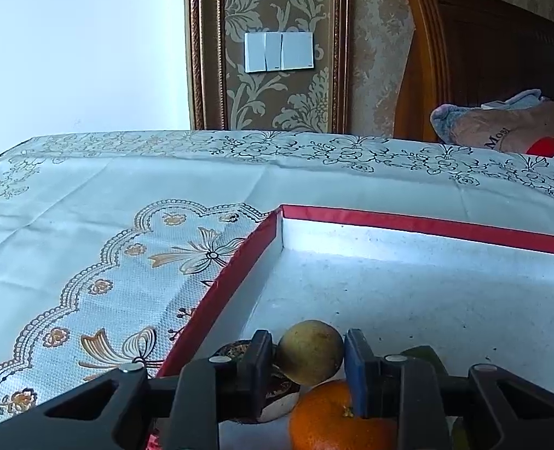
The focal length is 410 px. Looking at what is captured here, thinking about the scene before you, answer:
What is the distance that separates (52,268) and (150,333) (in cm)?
12.2

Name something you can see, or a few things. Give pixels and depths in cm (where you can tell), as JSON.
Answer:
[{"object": "red-rimmed shallow box", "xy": [450, 228], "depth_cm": 26.3}, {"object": "wooden headboard", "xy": [494, 47], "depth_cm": 118.0}, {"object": "floral lace tablecloth", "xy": [67, 233]}, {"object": "small yellow-brown round fruit", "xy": [313, 351], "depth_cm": 14.0}, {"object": "dark sliced fruit", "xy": [277, 395], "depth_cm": 16.1}]

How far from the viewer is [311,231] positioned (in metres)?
0.285

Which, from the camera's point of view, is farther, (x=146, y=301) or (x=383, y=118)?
(x=383, y=118)

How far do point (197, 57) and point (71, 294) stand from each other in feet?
2.114

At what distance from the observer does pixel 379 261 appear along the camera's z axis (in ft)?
0.915

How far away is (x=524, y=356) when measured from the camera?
0.191 meters

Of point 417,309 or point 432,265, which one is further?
point 432,265

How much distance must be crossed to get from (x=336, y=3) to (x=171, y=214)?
2.576 feet

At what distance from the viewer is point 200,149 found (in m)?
0.521

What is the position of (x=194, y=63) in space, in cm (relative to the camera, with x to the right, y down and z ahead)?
(-17.0, -32.7, 77.4)

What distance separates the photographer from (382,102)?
45.14 inches

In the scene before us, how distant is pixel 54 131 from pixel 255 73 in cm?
45.0

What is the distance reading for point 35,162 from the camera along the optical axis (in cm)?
50.5

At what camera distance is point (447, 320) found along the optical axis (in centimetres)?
22.4

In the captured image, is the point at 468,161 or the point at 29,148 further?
the point at 29,148

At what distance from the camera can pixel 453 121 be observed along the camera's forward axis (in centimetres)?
101.2

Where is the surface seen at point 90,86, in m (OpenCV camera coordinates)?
(-0.383, -0.283, 0.741)
